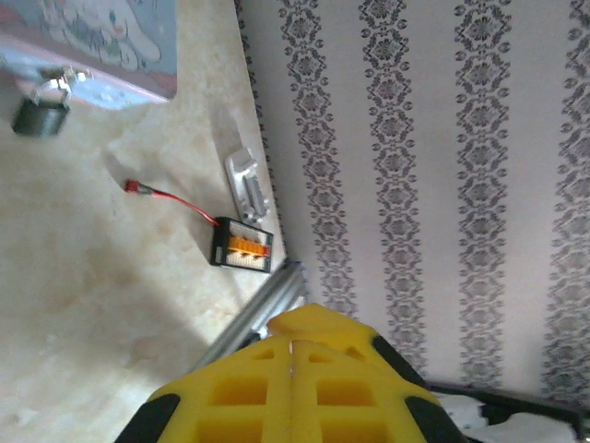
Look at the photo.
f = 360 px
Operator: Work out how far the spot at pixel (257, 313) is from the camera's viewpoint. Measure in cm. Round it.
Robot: 60 cm.
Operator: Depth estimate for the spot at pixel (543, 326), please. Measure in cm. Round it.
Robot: Estimated at 62 cm.
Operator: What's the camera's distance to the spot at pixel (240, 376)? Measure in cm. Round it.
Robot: I'd say 7 cm.
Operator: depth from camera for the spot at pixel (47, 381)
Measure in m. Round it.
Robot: Estimated at 0.29 m.
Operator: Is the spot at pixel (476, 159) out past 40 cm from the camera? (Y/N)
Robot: Y
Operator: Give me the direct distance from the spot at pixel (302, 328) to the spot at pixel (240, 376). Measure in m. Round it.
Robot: It's about 0.06 m.
